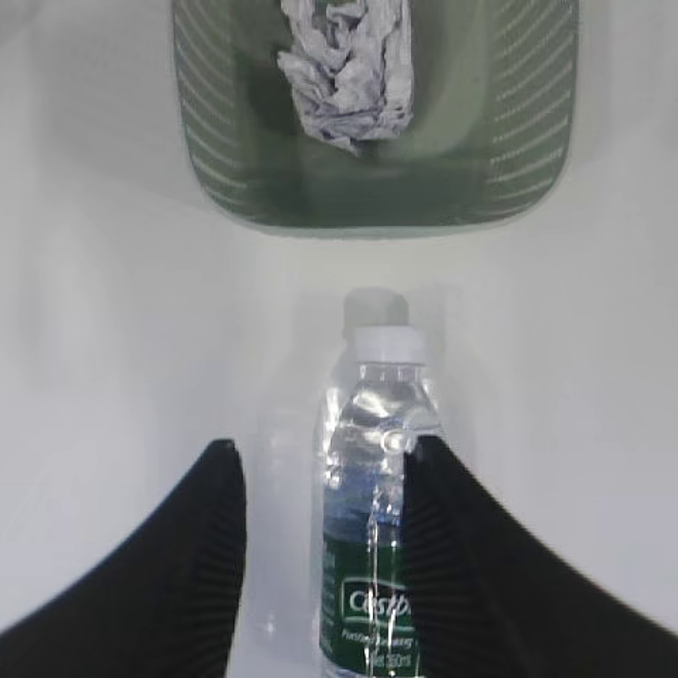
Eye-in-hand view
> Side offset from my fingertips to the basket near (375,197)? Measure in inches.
right 1.2in
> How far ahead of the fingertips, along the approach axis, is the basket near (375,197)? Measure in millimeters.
around 231mm
